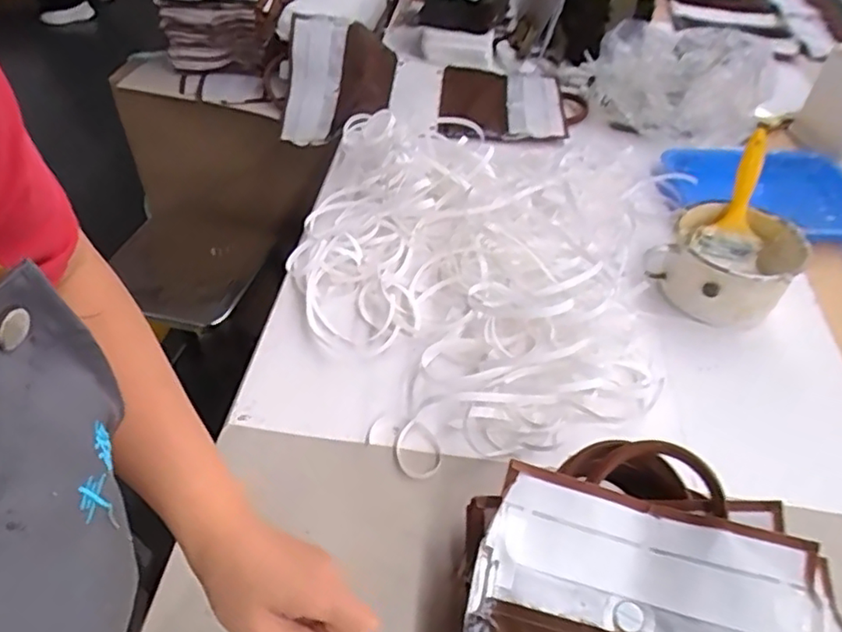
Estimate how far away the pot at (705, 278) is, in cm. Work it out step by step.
Endpoints: (775, 215), (685, 314)
Actual span ≈ 15.7 cm
Span in the image = √((775 - 685)² + (314 - 215)²) = 134 px
Focal length ≈ 610 px
Distance from the camera = focal length · actual span / span in the image = 610 · 15.7 / 134 = 71.5 cm
